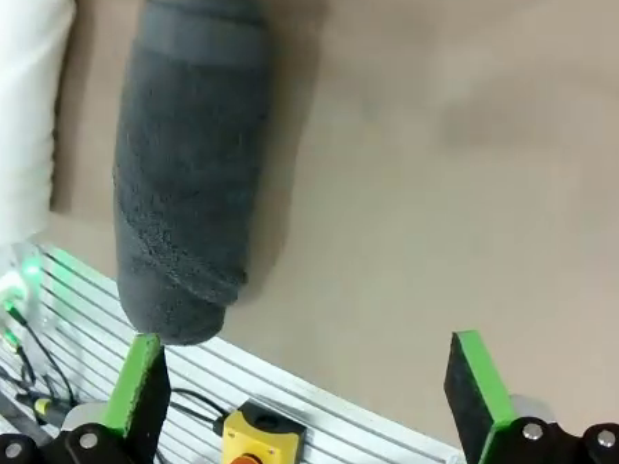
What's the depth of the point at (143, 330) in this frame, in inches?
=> 11.0
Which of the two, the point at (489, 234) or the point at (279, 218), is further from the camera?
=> point at (279, 218)
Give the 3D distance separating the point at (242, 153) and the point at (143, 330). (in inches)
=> 4.7
